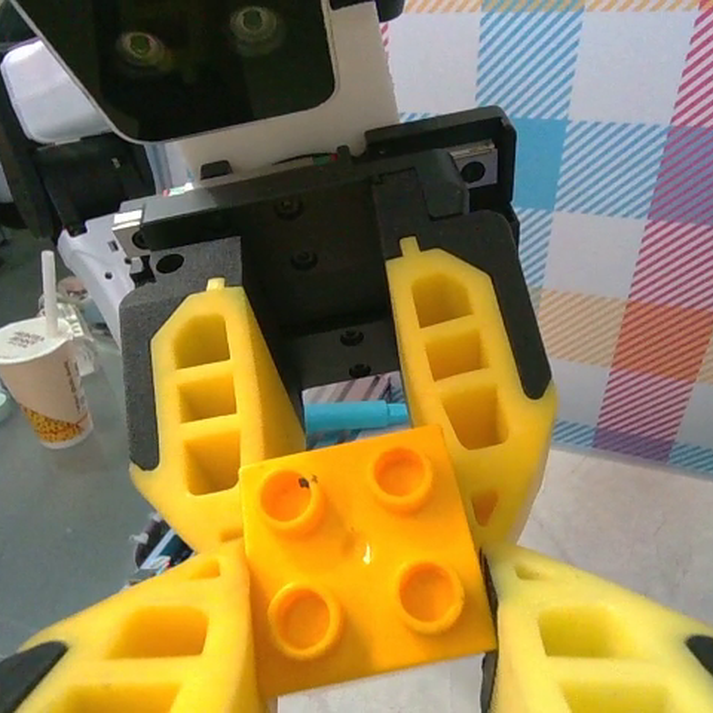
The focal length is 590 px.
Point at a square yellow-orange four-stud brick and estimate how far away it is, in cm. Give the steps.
Position in the image: (367, 587)
Endpoints: (331, 448), (380, 673)
Apparent size = sqrt((380 - 331)^2 + (673 - 448)^2) = 230 px
Real size ≈ 3.0 cm
Depth = focal length * real size / apparent size = 590 * 3.0 / 230 = 7.7 cm
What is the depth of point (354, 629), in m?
0.075
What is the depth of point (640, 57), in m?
0.484
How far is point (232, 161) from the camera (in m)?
0.143
